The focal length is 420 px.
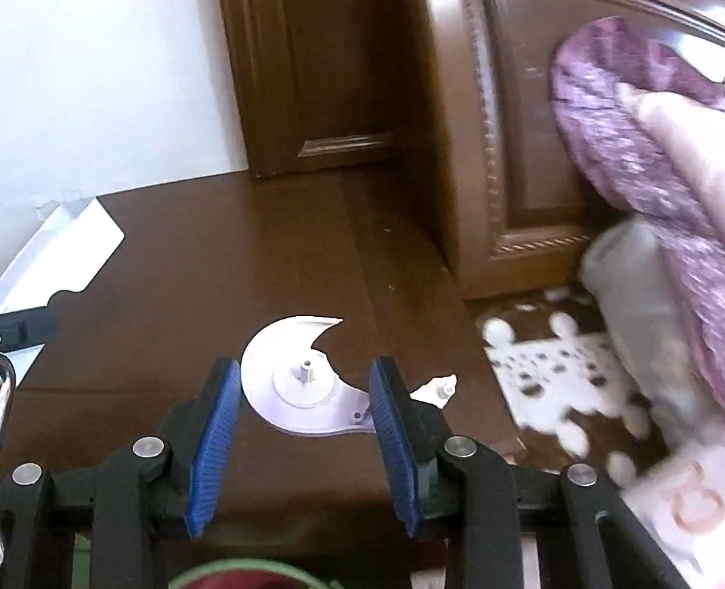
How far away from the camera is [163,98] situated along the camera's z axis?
41.0 cm

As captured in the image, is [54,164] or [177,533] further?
[54,164]

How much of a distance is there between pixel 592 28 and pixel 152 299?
451mm

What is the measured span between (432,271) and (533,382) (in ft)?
0.41

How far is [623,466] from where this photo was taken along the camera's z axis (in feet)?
0.83

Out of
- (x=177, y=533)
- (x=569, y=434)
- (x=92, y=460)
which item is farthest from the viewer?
(x=569, y=434)

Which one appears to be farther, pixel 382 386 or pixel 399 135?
pixel 399 135

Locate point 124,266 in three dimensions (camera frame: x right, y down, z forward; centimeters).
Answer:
(-22.1, -2.3, 34.3)

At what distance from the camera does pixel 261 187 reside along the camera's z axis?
447mm

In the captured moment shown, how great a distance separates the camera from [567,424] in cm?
28.6

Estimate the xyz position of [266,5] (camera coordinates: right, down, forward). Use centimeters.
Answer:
(-8.8, -28.7, 33.4)

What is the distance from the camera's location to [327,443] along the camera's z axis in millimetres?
218

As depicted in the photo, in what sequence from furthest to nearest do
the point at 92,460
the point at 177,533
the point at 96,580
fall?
1. the point at 92,460
2. the point at 177,533
3. the point at 96,580

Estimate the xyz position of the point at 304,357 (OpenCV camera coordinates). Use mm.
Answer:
(-19, 21, 135)

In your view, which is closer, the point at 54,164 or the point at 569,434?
the point at 569,434

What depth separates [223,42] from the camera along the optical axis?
38.2 cm

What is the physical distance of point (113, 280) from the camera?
0.33 meters

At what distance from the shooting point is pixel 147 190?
464 mm

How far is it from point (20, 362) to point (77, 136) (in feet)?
1.31

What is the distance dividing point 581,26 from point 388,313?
325 mm

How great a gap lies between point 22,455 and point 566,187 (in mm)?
474

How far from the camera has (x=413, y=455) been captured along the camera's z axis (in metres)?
0.08

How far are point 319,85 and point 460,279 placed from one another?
259 mm
